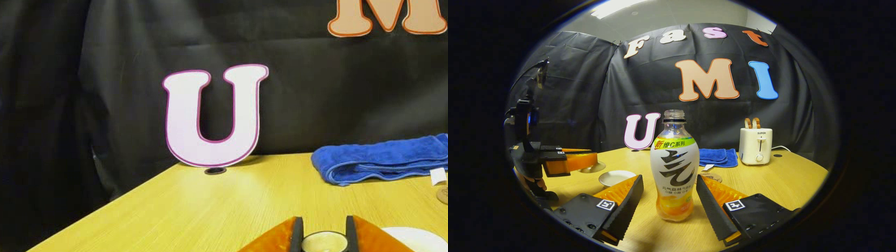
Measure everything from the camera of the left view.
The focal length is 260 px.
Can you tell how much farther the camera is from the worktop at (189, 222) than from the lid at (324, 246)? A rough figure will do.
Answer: 27 centimeters
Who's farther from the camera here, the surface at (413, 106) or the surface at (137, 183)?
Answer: the surface at (137, 183)
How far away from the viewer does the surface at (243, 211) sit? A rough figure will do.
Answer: 41 centimeters
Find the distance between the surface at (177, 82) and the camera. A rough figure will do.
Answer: 77 centimeters
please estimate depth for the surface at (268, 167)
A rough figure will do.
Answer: 64 centimeters
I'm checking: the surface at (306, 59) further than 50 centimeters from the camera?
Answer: yep
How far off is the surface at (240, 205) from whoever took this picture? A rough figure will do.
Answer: 43 centimeters
